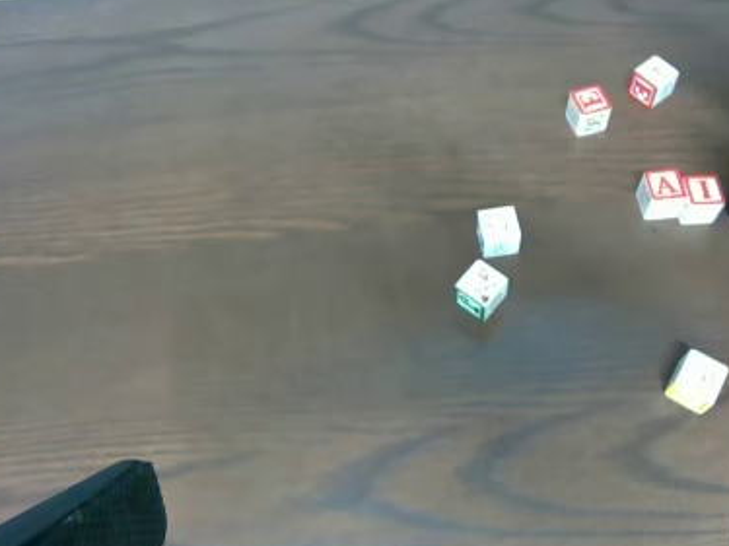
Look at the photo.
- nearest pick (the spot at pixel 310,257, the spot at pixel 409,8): spot at pixel 310,257
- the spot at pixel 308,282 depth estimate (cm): 53.0
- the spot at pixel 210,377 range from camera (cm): 50.2
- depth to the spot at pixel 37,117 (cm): 65.6
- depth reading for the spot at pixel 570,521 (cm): 41.6
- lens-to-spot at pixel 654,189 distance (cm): 49.3
